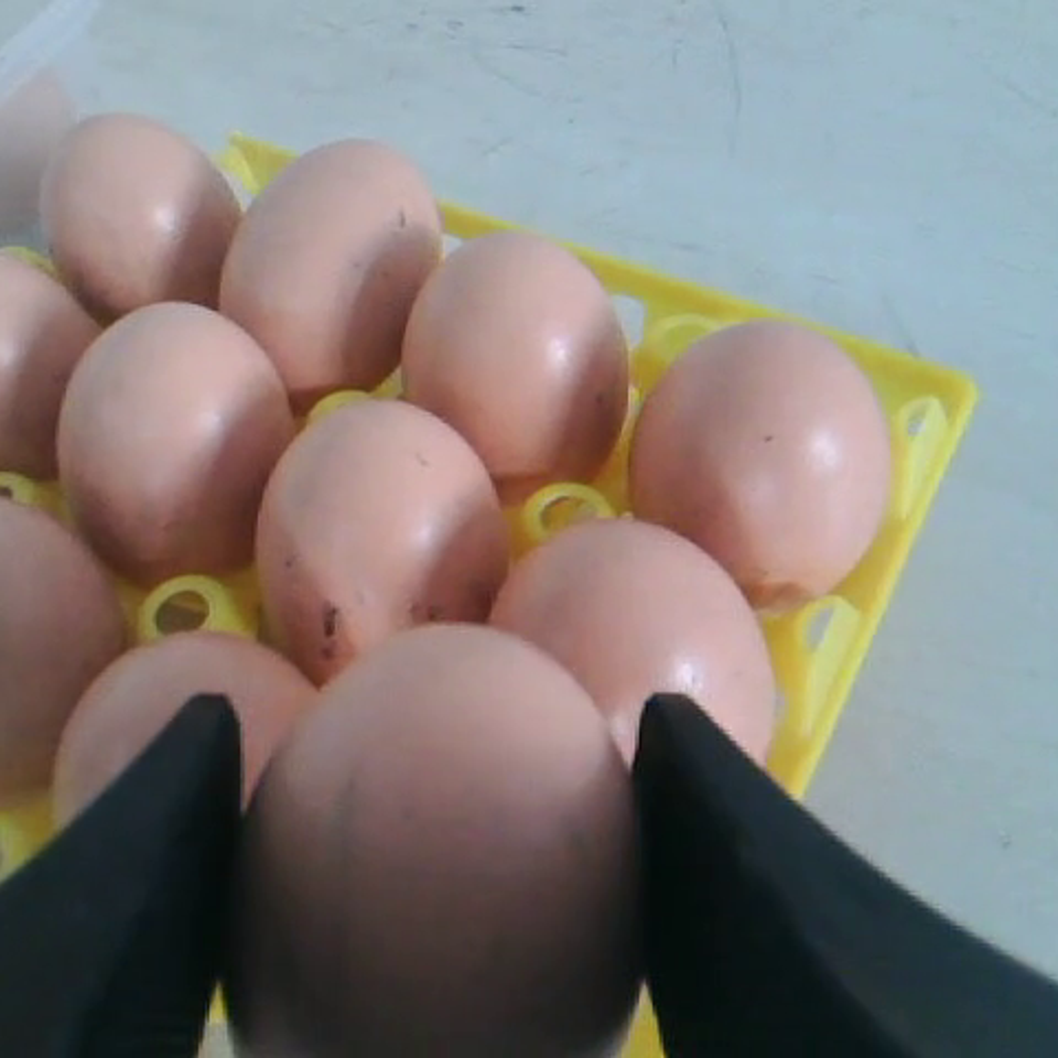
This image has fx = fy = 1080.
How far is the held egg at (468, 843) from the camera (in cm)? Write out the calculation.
Real size ≈ 3.6 cm
Endpoints: (245, 843), (633, 843)
Apparent size = 633 - 245 = 388 px
Distance from the camera = focal length × real size / apparent size = 1080 × 3.6 / 388 = 10.0 cm
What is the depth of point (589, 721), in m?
0.105
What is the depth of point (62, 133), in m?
0.304
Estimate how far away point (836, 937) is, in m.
0.074
